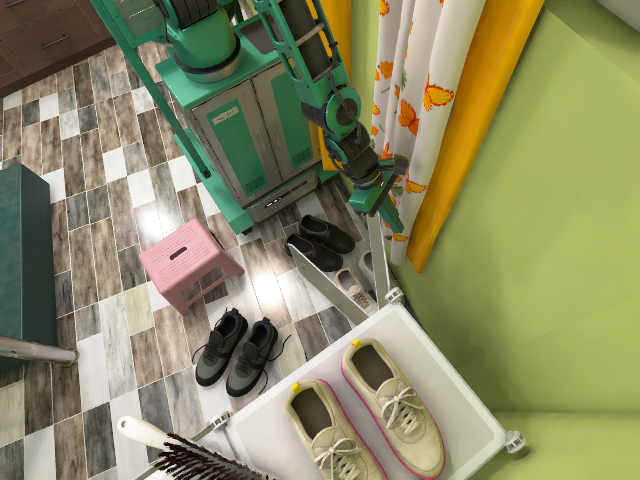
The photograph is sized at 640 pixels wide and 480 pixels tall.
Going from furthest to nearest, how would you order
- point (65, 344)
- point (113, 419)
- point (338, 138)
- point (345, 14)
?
point (65, 344)
point (113, 419)
point (345, 14)
point (338, 138)

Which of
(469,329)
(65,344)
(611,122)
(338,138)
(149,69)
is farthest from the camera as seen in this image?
(149,69)

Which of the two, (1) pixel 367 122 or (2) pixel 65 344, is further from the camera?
(2) pixel 65 344

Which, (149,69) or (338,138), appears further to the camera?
(149,69)

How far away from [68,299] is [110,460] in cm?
70.5

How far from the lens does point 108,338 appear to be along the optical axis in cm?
145.9

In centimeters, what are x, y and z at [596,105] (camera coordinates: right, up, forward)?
(29.7, 14.5, 37.6)

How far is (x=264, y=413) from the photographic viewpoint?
0.678 meters

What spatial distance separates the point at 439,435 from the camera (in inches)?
23.85

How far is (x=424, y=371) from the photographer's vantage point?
2.248 feet

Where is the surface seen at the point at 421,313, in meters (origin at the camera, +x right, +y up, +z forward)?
(0.377, -0.273, 1.300)

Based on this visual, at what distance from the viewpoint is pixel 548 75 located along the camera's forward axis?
0.417m

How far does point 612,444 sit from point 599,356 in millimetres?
114

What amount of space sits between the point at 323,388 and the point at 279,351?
0.810 metres

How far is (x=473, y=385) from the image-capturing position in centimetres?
106.9

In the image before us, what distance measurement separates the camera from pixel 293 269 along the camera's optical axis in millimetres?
1520

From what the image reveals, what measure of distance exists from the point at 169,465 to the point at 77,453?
3.320 feet

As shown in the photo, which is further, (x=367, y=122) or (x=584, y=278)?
(x=367, y=122)

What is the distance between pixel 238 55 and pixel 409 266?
2.751 ft

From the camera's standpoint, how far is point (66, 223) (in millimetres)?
1734

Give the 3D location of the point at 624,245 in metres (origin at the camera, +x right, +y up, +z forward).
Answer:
(0.355, -0.006, 0.408)

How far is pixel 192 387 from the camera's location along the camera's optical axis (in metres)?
1.345

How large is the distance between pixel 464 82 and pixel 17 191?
1942 millimetres
